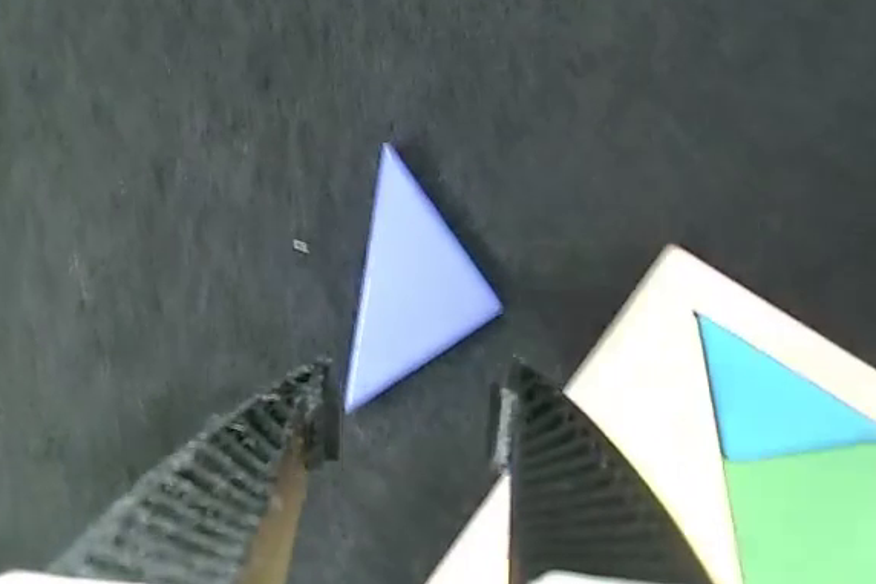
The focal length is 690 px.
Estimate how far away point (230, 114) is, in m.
0.193
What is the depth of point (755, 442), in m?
0.172
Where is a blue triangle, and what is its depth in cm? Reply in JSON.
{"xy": [414, 282], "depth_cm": 18.6}
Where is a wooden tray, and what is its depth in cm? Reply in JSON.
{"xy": [637, 367], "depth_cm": 17.5}
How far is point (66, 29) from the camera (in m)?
0.199
